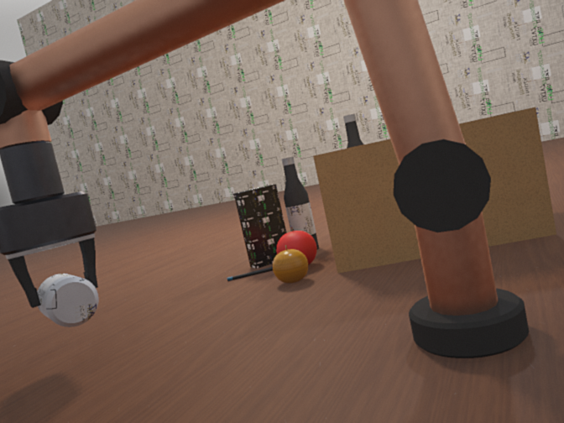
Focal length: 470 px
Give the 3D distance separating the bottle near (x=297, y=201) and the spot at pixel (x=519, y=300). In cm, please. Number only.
68.4
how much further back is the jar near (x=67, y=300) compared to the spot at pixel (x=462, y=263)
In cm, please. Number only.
16.7
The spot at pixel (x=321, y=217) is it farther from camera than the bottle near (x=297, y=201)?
Yes
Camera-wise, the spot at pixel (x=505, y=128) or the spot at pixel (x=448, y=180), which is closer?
spot at pixel (x=448, y=180)
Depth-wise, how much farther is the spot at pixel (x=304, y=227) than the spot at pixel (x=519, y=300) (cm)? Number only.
65.2
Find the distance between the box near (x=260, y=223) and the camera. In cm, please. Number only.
107.0
